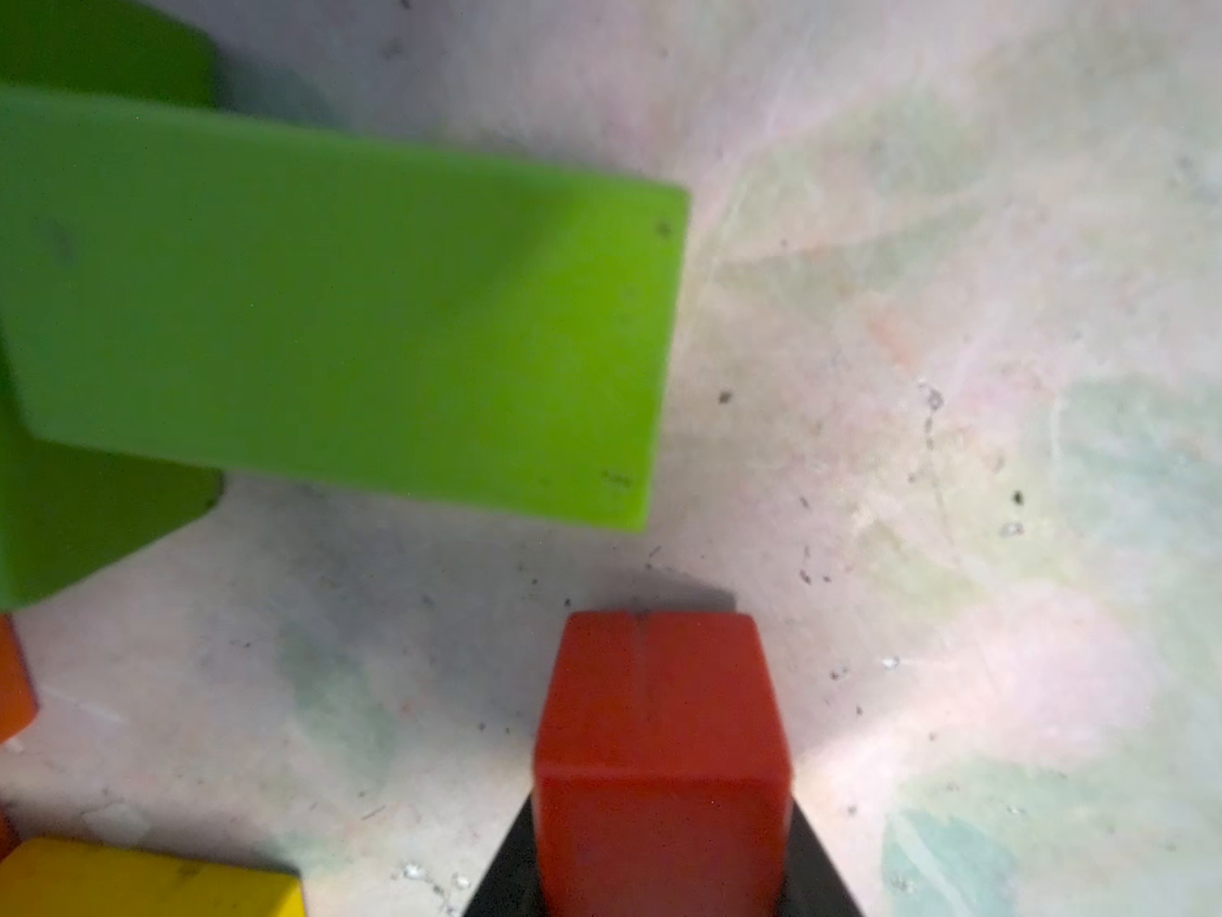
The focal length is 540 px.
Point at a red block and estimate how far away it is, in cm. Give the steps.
Pixel: (693, 854)
Edge pixels: (534, 764), (790, 764)
Span in the image = 790 - 534 = 256 px
True span ≈ 2.9 cm
Distance = focal length · true span / span in the image = 540 · 2.9 / 256 = 6.1 cm
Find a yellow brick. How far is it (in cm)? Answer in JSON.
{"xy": [61, 878], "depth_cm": 10.5}
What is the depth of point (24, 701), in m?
0.10
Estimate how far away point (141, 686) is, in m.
0.10
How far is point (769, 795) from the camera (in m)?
0.06
